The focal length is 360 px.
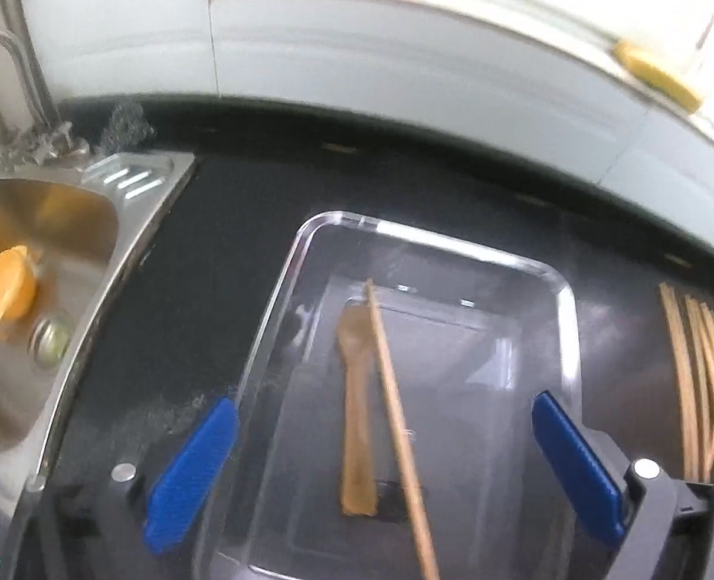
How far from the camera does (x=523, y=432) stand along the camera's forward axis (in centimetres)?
23.6

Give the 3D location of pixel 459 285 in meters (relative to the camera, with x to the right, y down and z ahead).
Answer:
(0.081, -0.004, 0.281)

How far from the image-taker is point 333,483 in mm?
210

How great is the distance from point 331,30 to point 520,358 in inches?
13.15

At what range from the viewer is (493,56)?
0.854ft

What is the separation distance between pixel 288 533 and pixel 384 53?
390 mm

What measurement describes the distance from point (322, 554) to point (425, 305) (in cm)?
19.9

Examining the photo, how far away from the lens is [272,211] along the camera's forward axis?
322 millimetres

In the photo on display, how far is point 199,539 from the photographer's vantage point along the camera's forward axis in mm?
150

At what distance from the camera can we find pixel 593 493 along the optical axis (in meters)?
0.065

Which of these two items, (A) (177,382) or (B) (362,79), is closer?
(A) (177,382)

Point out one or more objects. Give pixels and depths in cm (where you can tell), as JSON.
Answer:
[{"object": "dark desk", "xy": [215, 264], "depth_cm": 28.9}, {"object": "sink", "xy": [144, 205], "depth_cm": 30.7}, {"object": "orange cup", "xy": [9, 287]}, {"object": "wooden spoon", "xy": [357, 411], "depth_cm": 23.6}, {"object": "single chopstick", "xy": [404, 441], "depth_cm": 22.1}, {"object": "clear plastic bin", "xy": [286, 287]}]

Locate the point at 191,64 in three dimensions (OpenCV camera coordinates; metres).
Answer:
(-0.190, -0.253, 0.321)

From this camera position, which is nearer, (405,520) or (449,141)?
(405,520)

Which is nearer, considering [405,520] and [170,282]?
[405,520]

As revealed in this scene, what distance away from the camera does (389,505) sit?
0.204 metres

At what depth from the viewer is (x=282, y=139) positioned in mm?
377

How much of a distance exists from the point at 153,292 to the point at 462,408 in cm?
25.9
